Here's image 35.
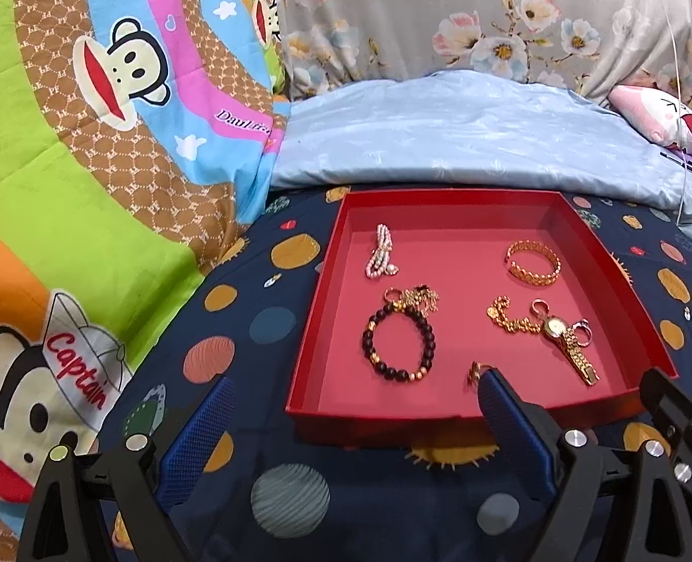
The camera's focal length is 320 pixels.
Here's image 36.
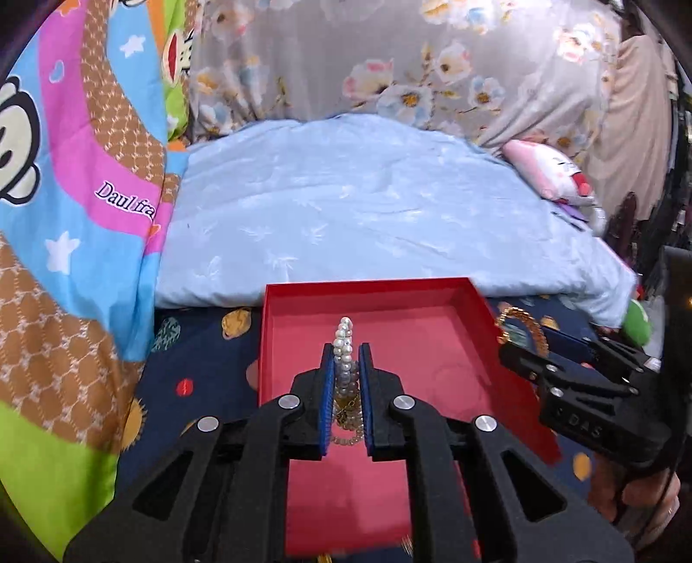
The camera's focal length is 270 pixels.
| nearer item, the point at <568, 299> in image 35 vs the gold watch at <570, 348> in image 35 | the gold watch at <570, 348> in image 35 |
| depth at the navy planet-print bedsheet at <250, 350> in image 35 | 24.9 centimeters |
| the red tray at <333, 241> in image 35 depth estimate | 27.0 centimeters |
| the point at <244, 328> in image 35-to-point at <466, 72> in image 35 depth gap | 65.2 centimeters |
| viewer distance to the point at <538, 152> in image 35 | 43.6 centimeters |
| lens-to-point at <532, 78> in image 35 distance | 86.9 centimeters |
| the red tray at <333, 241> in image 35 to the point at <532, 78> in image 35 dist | 117.6 centimeters |
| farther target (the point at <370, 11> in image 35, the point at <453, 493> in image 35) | the point at <370, 11> in image 35 |
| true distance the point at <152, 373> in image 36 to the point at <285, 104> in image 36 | 94.2 centimeters |
